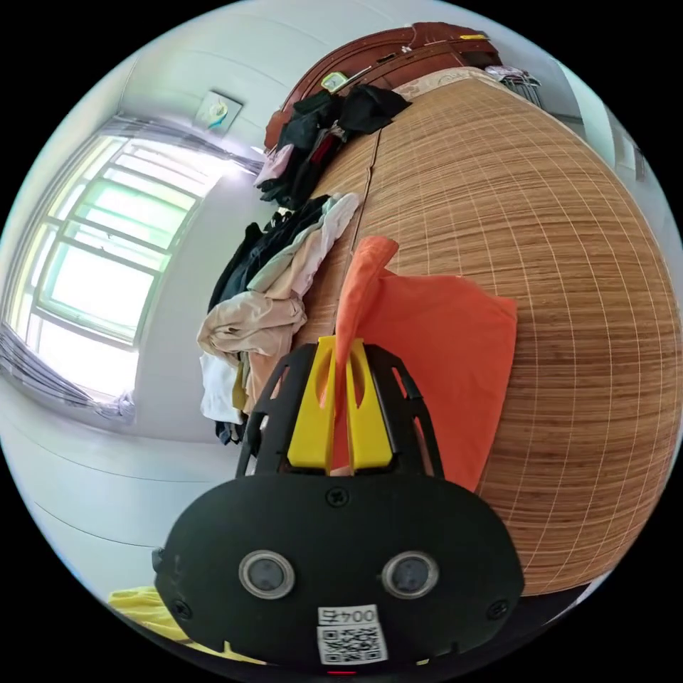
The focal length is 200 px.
Query: Distance of the surface at (411,491) from the lens (centimeters)? Roughly is fine. Don't use digits.
Result: four centimetres
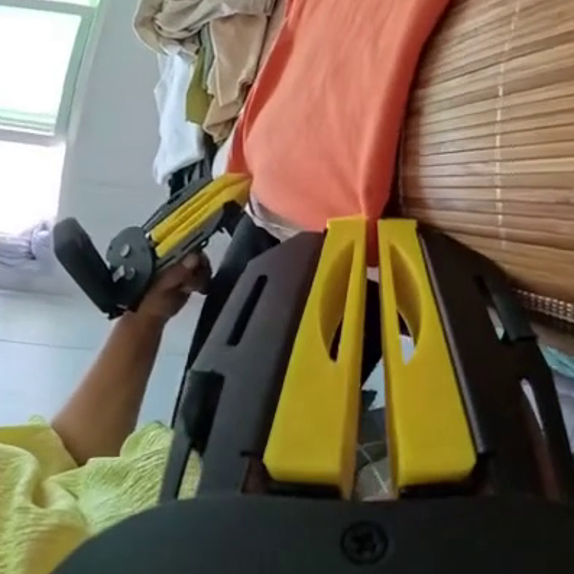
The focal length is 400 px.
Query: Distance of the surface at (405,67) from the lens (centimeters)? Roughly is fine. Don't use digits.
Result: fourteen centimetres
